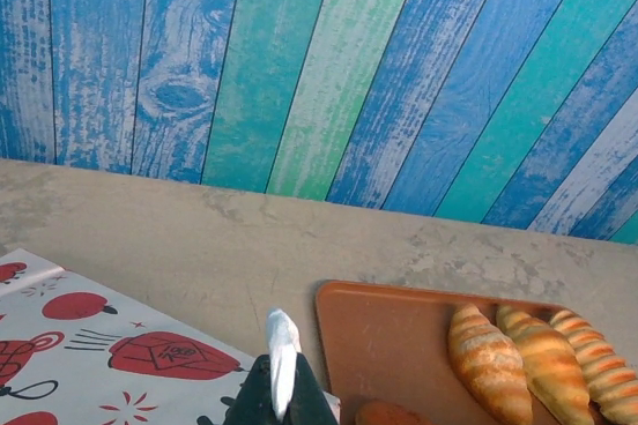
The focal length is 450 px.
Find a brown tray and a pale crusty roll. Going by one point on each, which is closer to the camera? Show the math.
Brown tray: pixel (384, 333), depth ≈ 49.7 cm
Pale crusty roll: pixel (487, 364), depth ≈ 45.2 cm
Depths: 45.2 < 49.7
Closer: pale crusty roll
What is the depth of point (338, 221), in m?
0.634
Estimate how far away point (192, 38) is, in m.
0.514
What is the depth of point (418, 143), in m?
0.645
